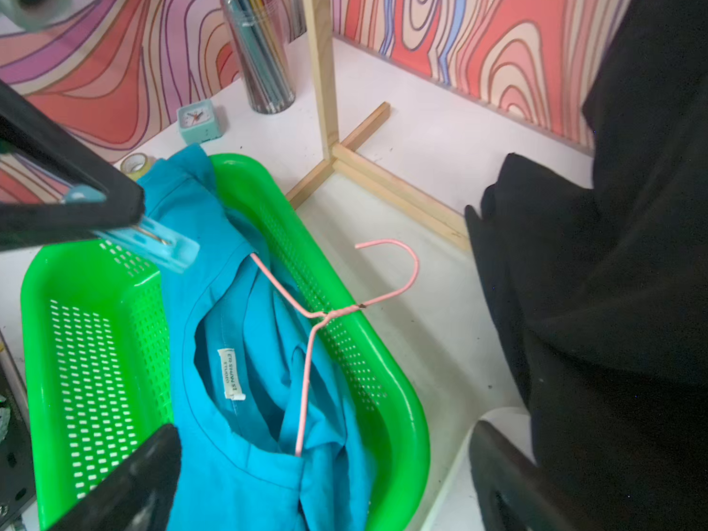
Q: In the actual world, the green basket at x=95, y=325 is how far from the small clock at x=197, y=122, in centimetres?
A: approx. 32.2cm
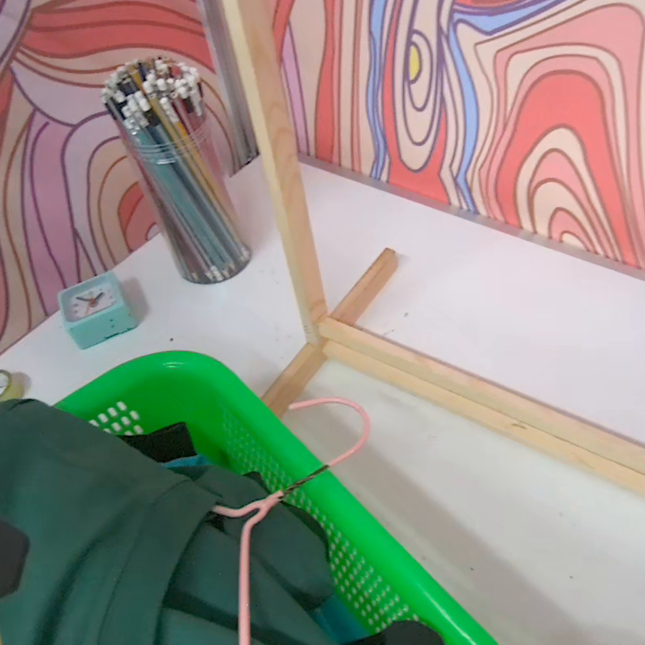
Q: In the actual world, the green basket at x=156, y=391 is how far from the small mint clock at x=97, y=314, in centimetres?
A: approx. 18.3cm
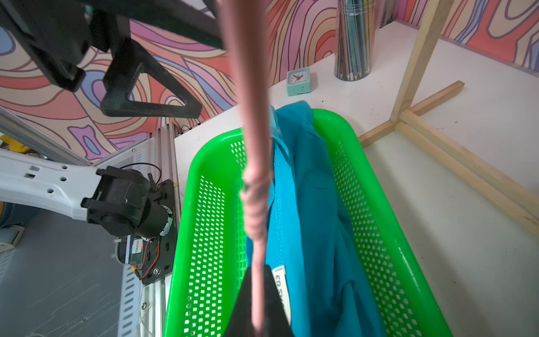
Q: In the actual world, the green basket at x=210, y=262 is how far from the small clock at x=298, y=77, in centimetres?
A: approx. 43.8cm
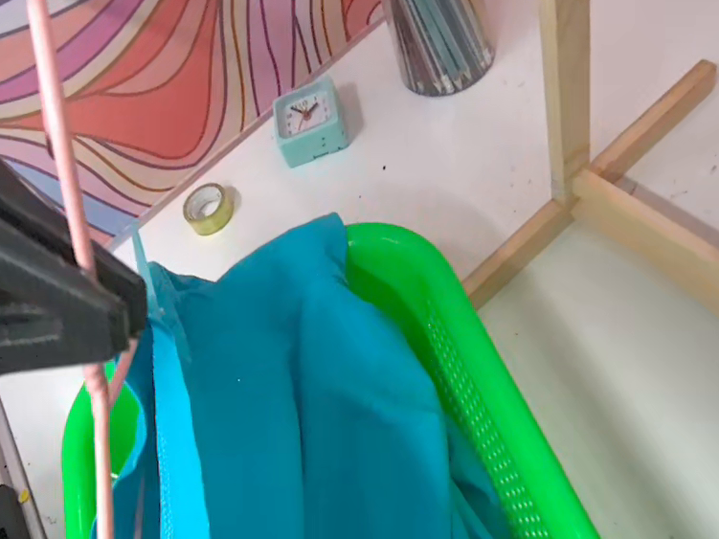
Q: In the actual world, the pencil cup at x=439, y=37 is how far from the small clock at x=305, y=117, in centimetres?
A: approx. 13.1cm
